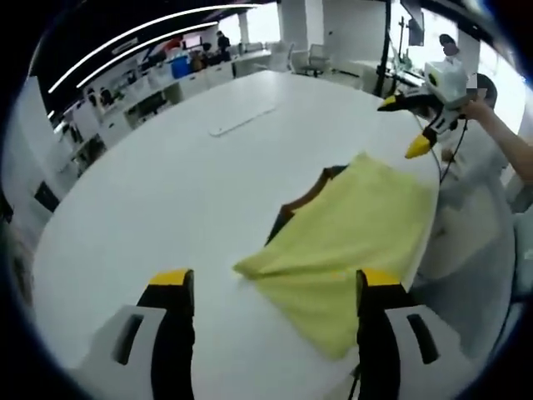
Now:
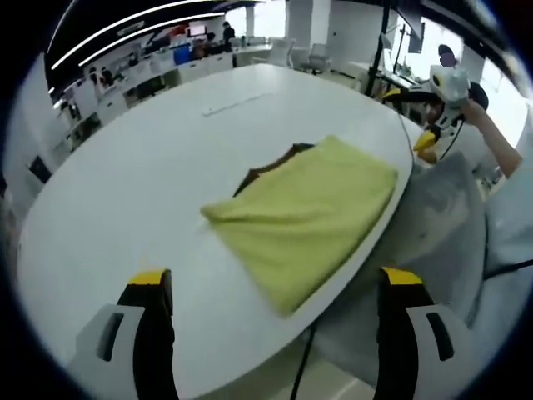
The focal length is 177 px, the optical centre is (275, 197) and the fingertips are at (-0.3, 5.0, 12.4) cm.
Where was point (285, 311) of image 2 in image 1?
[335, 356]
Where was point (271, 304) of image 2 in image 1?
[320, 352]
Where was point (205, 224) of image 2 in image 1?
[240, 279]
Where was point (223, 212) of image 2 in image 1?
[262, 267]
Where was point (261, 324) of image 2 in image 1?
[311, 370]
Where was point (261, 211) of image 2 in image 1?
[304, 260]
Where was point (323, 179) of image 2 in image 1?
[363, 210]
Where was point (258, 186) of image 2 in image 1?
[295, 227]
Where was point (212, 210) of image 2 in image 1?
[249, 265]
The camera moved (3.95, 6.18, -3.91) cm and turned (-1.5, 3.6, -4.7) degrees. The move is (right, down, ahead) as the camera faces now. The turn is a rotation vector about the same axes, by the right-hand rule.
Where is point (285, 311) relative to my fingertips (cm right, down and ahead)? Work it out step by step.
In image 1: (335, 356)
Lens distortion: too large to triangulate
Estimated depth ≈ 19.2 cm
Right of the camera ≈ 1.4 cm
Down from the camera ≈ 14.6 cm
From the fingertips = (right, down, depth) - fingertips = (1.4, 14.6, 19.2) - (-0.3, 5.0, 12.4) = (1.7, 9.6, 6.8) cm
If I closed now, would that point be between the fingertips? no
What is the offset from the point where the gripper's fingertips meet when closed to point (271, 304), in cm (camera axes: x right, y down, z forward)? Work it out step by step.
In image 1: (320, 352)
Lens distortion: too large to triangulate
Estimated depth ≈ 19.8 cm
Right of the camera ≈ -0.5 cm
Down from the camera ≈ 13.8 cm
From the fingertips = (right, down, depth) - fingertips = (-0.5, 13.8, 19.8) - (-0.3, 5.0, 12.4) = (-0.2, 8.8, 7.4) cm
If I closed now, would that point be between the fingertips? no
